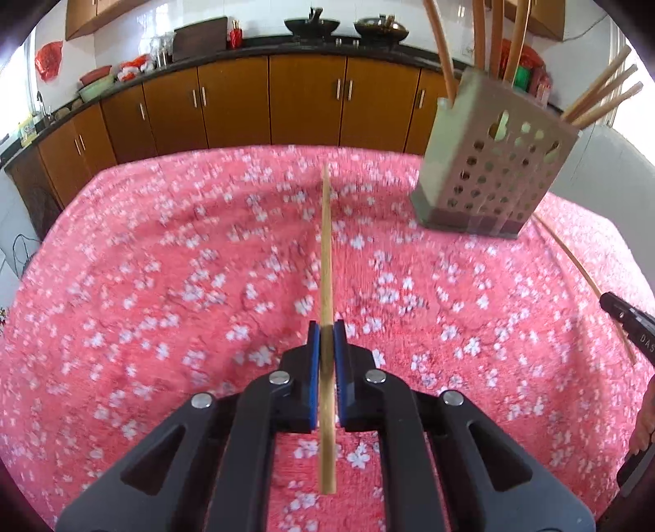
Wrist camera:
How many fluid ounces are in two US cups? 16 fluid ounces.
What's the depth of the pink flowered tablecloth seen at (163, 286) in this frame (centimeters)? 14.8cm
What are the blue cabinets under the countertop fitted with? The cabinets are brown, with metal handles.
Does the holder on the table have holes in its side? Yes, it has many holes.
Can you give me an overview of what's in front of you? My dark gripper is over a table covered with a pinkish-red cloth with a white floral pattern, and a thin wooden stick is between its jaws. A perforated holder with several wooden sticks stands on the table, with another stick lying near it and part of a second dark gripper at the right. Behind the table is a kitchen with brown cabinets and a dark countertop.
